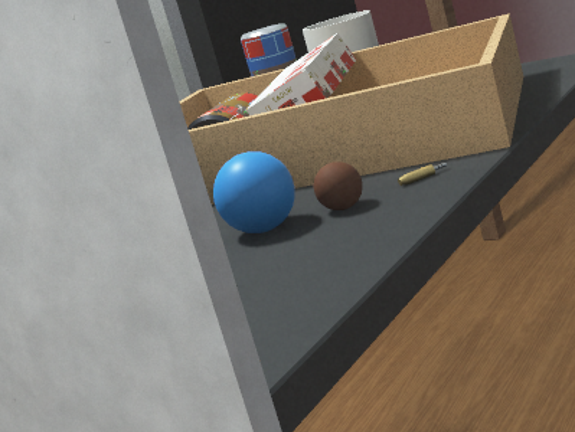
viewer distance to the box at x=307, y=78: 36.0 inches
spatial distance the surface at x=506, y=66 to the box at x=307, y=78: 7.7 inches
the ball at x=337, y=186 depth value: 28.3 inches
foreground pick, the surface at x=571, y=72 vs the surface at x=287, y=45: The surface at x=571, y=72
